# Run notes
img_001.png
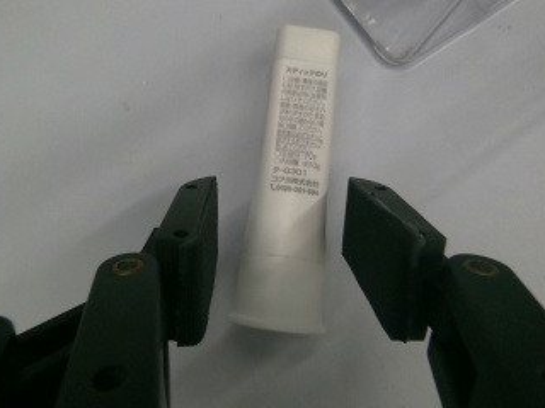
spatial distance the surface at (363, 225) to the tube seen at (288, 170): 24 mm.
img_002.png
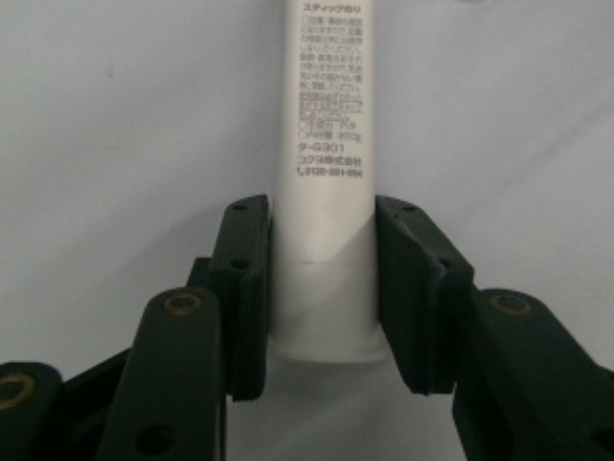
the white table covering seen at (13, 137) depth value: 110 mm.
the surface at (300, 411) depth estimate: 108 mm.
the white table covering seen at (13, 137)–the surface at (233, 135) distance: 55 mm.
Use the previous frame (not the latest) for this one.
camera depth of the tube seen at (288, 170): 101 mm.
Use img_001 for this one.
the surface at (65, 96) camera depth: 122 mm.
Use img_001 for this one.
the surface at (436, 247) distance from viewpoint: 72 mm.
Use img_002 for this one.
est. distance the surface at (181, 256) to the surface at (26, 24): 73 mm.
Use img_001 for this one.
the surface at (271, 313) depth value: 93 mm.
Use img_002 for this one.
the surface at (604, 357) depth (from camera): 113 mm.
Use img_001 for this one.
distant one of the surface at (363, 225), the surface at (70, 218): The surface at (70, 218).
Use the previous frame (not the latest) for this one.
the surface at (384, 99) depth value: 132 mm.
